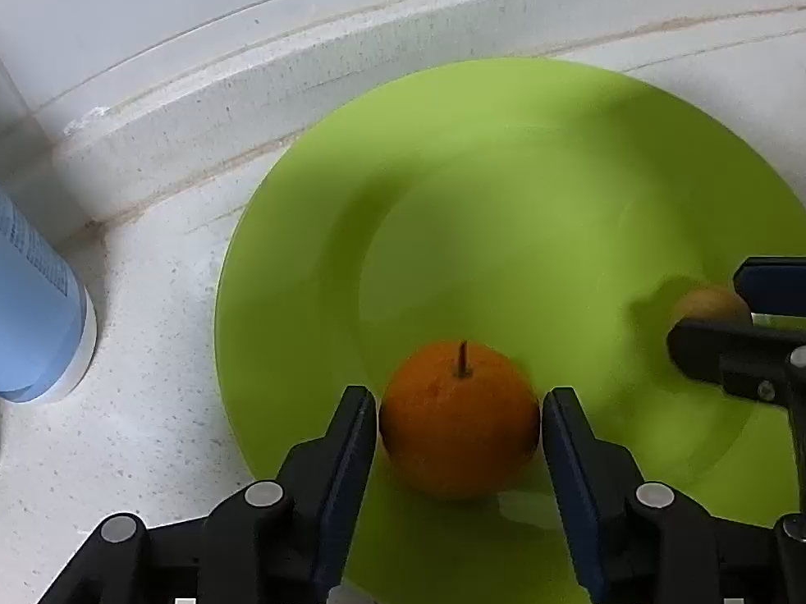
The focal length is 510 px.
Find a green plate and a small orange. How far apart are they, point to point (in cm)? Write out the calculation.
Green plate: pixel (535, 209), depth ≈ 18.5 cm
Small orange: pixel (457, 420), depth ≈ 10.4 cm
Difference in the image plane ≈ 6.2 cm
Depth difference = 18.5 - 10.4 = 8.1 cm
Distance = √(difference in the image plane² + depth difference²) = √(6.2² + 8.1²) = 10.2 cm
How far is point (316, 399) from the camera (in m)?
0.137
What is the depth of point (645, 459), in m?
0.137
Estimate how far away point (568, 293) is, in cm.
16.8
